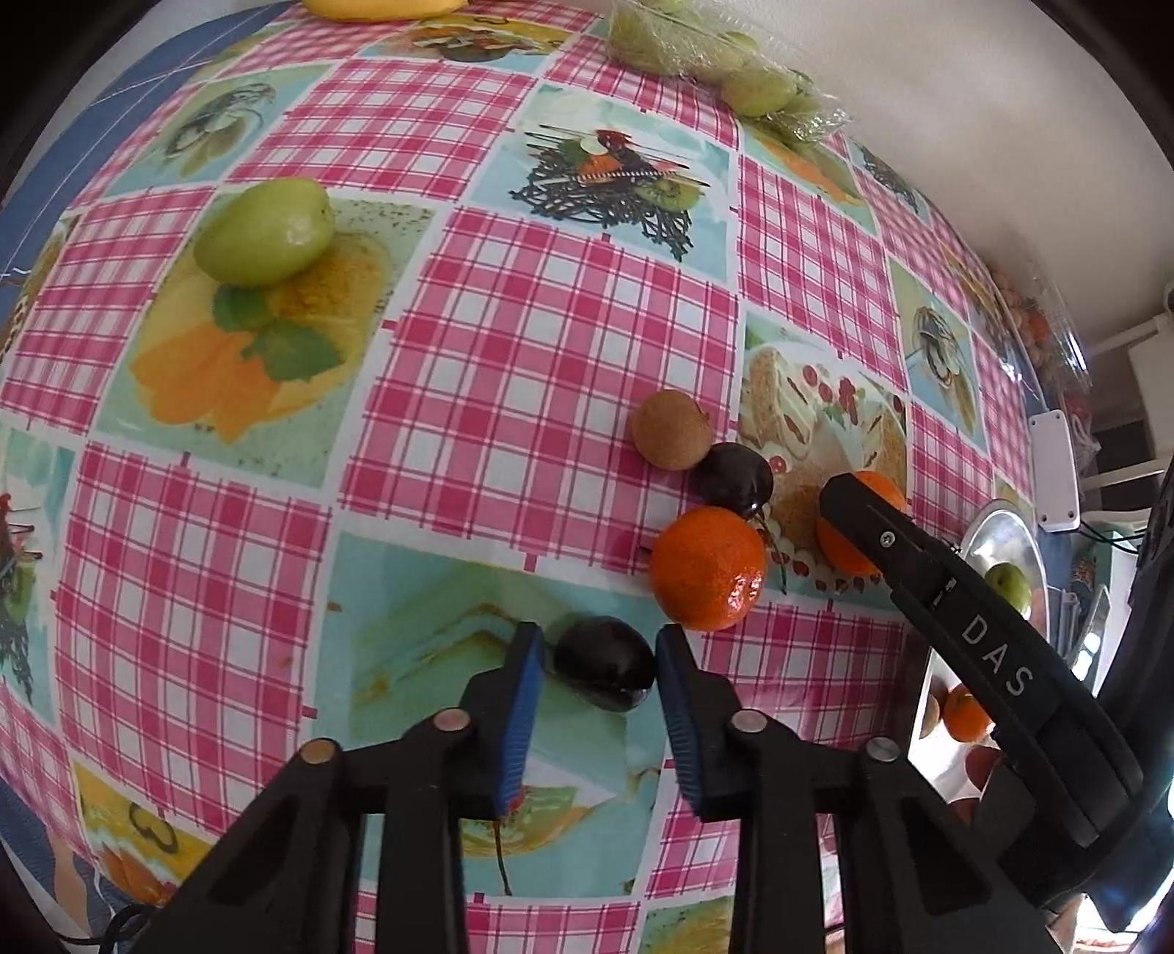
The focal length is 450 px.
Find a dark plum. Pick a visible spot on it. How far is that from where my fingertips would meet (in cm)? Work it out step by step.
Where the fingertips would meet: pixel (594, 633), depth ~ 13.1 cm
Dark plum: pixel (604, 663), depth ~ 11.2 cm
Ahead = object depth - fingertip depth = 11.2 - 13.1 = -1.9 cm
Right of the fingertips ~ 0.3 cm
Down from the fingertips ~ 0.3 cm
Distance = sqrt(ahead**2 + right**2 + down**2) = sqrt((-1.9)**2 + 0.3**2 + 0.3**2) = 1.9 cm
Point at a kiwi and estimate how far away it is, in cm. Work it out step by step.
Position in the image: (672, 430)
Edge pixels: (643, 399), (698, 462)
Size in pixels = sqrt((698 - 643)**2 + (462 - 399)**2) = 84 px
Real size ~ 2.5 cm
Distance = focal length * real size / size in pixels = 450 * 2.5 / 84 = 13.4 cm
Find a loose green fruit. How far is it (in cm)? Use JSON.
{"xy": [265, 231], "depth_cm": 8.8}
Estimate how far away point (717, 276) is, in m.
0.168
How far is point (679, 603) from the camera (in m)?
0.119
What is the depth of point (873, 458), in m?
0.184
